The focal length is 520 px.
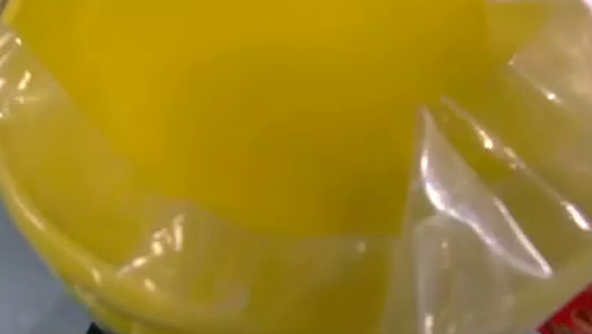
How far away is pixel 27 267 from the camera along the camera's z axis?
1.233m

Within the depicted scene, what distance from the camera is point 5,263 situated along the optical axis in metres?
1.236

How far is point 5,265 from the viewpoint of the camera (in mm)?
1235

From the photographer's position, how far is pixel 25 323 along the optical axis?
1.175 metres
